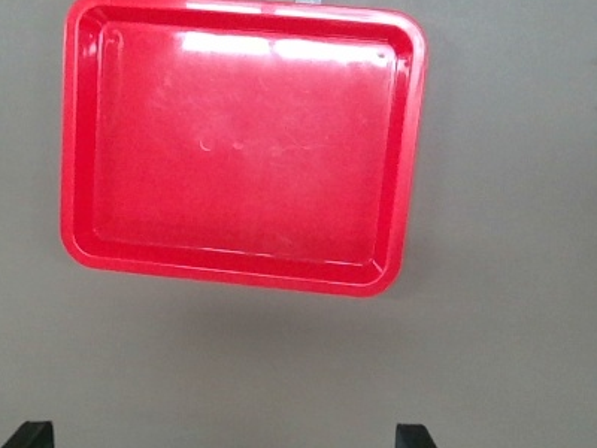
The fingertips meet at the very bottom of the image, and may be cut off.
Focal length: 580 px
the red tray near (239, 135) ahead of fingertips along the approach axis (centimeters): 41.2
